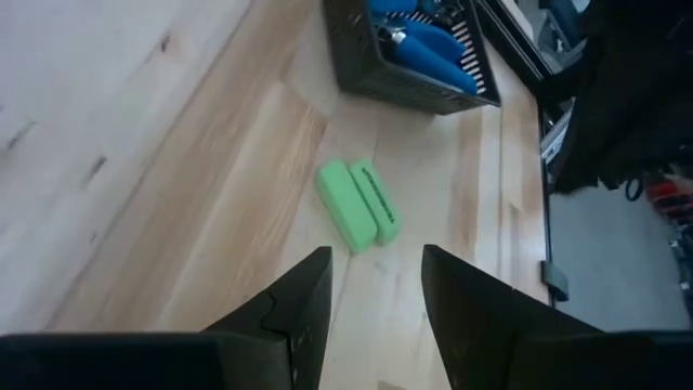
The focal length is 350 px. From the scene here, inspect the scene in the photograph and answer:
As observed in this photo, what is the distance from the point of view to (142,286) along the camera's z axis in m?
0.15

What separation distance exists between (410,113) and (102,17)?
0.22 meters

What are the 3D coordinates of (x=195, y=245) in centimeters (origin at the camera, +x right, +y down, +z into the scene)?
(-7.2, 2.2, 16.5)

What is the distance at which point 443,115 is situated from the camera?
0.33 m

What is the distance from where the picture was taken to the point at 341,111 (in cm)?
25.3

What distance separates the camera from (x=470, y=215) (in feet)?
1.07

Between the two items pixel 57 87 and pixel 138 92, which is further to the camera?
pixel 138 92

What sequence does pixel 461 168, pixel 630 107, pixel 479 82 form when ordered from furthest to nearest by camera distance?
pixel 461 168
pixel 479 82
pixel 630 107

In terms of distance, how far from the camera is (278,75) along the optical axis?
22.4 centimetres

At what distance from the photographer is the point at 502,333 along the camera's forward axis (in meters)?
0.06

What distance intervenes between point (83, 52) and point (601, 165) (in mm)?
236

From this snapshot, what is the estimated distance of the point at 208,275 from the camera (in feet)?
0.54

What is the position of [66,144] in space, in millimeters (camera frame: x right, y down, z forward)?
(-116, -22, 143)

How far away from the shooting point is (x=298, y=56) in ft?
0.78

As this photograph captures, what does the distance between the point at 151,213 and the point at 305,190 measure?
0.283ft

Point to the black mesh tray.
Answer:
(363, 76)

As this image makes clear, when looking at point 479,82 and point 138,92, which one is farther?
point 479,82

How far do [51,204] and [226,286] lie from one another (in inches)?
3.06
